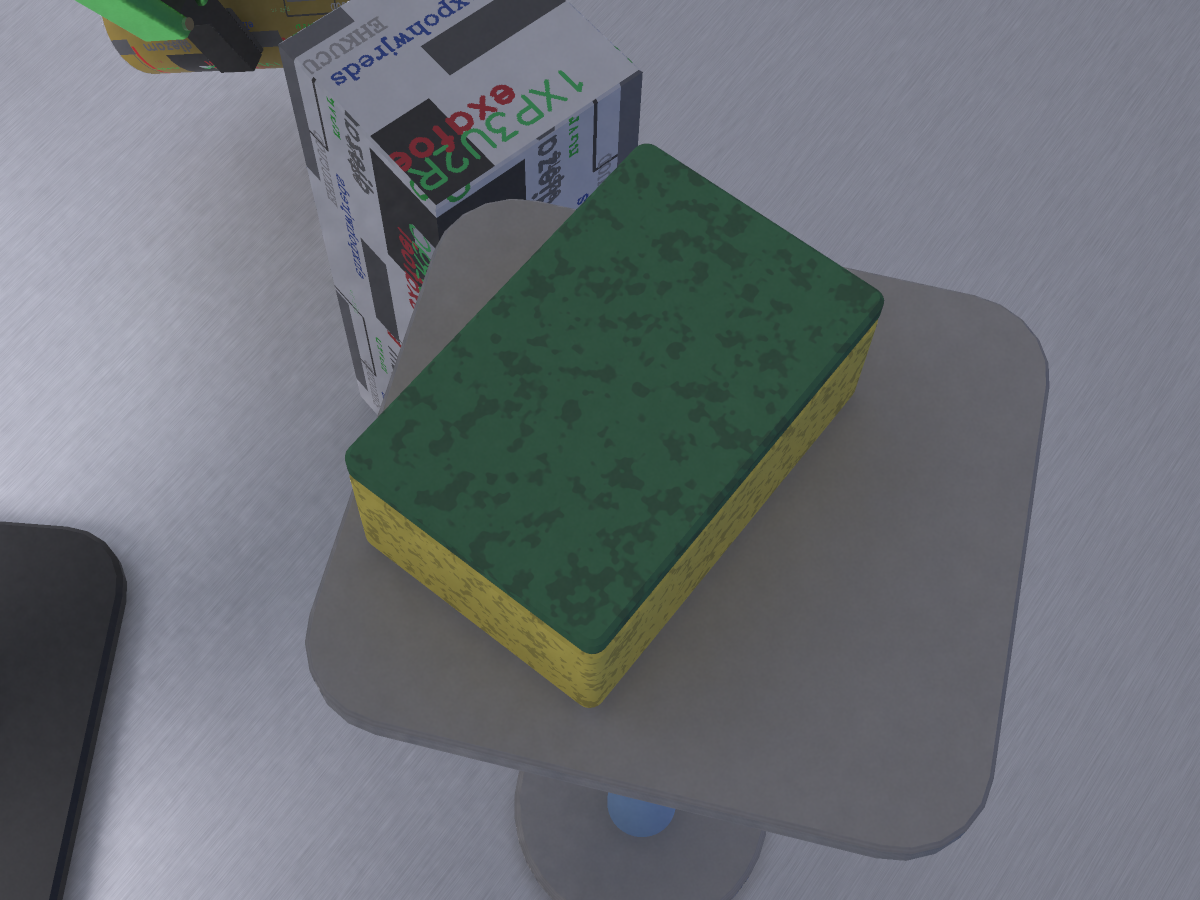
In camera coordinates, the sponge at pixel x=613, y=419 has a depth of 31 centimetres.
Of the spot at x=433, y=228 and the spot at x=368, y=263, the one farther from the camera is the spot at x=368, y=263.
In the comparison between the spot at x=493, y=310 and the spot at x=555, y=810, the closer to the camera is the spot at x=493, y=310.
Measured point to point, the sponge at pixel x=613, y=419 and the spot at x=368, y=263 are 23 centimetres apart.
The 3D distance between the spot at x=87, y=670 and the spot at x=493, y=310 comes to 33 centimetres.
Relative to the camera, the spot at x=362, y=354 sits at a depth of 60 centimetres.
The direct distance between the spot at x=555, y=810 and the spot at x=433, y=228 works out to 22 centimetres.
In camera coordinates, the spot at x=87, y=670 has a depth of 59 centimetres.
